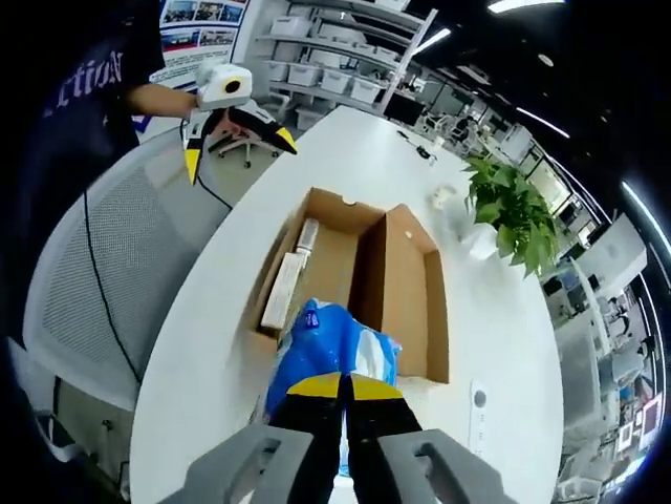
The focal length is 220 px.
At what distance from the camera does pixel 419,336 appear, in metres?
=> approximately 0.369 m
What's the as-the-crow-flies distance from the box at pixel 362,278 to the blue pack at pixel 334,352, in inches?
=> approximately 10.7 in
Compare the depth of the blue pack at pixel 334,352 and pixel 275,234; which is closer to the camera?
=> the blue pack at pixel 334,352
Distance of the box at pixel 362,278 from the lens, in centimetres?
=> approximately 39.6 cm
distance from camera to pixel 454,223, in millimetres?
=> approximately 691 mm
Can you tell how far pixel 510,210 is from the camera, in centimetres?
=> approximately 44.6 cm
